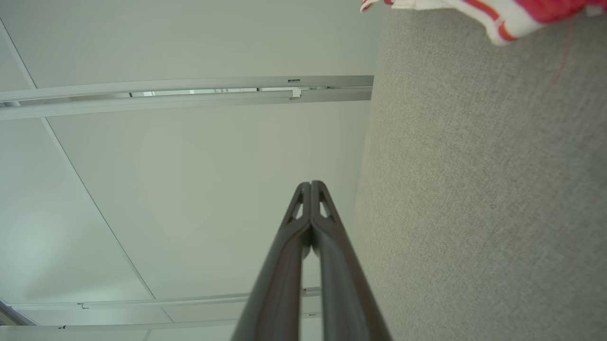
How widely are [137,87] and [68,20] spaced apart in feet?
0.622

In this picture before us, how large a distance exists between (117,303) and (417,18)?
4.423 feet

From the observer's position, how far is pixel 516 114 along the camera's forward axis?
12.9 cm

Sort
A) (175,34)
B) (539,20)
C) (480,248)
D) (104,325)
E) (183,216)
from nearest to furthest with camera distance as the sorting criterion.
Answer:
1. (539,20)
2. (480,248)
3. (175,34)
4. (183,216)
5. (104,325)

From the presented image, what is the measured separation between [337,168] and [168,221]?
0.574m

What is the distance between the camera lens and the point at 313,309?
107.5 centimetres

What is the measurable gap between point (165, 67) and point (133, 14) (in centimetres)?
11.8

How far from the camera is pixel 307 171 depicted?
0.718 meters

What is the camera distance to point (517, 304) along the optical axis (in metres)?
0.129

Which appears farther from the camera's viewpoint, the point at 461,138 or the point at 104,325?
the point at 104,325

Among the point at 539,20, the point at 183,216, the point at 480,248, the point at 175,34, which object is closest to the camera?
the point at 539,20

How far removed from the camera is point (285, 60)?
1.853 feet

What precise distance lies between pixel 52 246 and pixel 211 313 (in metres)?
0.645

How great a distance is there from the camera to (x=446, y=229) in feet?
0.621

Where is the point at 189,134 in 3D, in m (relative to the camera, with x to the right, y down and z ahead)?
(-0.304, -0.094, 0.624)

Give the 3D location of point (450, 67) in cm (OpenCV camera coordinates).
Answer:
(11.7, -8.1, 18.1)

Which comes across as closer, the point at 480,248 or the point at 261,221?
the point at 480,248

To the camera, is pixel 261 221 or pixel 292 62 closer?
pixel 292 62

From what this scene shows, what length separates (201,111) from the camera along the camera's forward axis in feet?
1.961

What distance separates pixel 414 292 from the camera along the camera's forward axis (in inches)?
9.62

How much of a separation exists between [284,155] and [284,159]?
0.62 inches

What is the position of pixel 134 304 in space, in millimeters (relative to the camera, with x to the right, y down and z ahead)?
(-705, 566, 951)

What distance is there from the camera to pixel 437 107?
0.200 m
